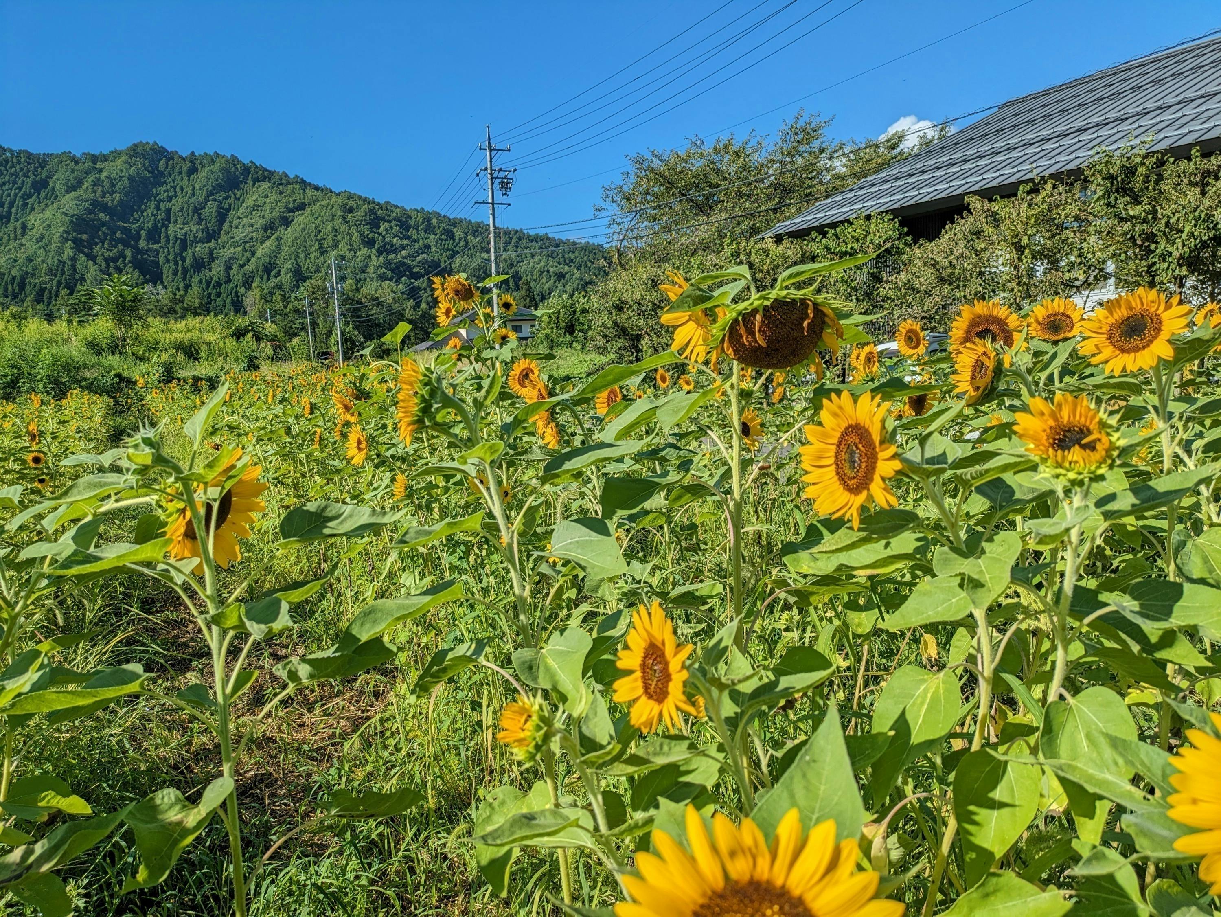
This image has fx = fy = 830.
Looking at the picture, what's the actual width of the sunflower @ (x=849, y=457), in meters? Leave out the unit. 0.170
